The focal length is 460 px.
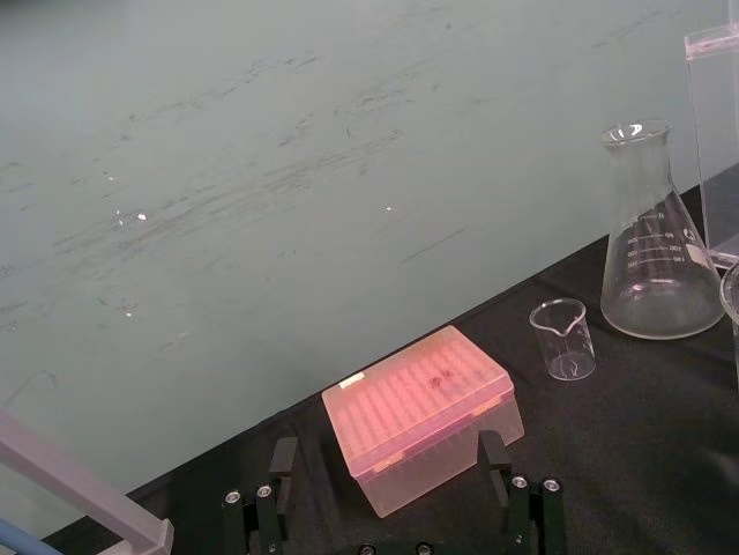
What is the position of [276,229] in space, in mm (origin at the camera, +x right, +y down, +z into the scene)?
(-131, -65, 619)

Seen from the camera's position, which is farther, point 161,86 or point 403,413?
point 161,86

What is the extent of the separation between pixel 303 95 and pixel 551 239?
46.3 cm

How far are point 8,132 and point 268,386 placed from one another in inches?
17.51

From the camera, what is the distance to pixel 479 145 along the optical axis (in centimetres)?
67.8

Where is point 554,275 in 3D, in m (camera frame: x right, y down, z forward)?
(0.186, -0.002, 0.468)

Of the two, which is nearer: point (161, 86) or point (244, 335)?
point (161, 86)

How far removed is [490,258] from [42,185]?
614mm

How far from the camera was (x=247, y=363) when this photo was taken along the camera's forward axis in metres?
0.664

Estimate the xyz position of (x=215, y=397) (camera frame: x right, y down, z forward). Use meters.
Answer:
(-0.230, 0.174, 0.664)

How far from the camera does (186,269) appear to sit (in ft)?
1.960

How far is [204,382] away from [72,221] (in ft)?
0.887

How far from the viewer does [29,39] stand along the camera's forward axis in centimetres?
48.3

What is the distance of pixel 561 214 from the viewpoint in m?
0.763

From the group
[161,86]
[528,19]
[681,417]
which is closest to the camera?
[681,417]

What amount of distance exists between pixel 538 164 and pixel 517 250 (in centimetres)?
13.9

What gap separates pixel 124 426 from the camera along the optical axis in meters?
0.636

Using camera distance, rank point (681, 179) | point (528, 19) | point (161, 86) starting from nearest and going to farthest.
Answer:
1. point (161, 86)
2. point (528, 19)
3. point (681, 179)

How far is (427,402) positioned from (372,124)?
43.3cm

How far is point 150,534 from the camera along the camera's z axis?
13.83 inches

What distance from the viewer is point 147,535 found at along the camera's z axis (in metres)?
0.350

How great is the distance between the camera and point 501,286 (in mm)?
754
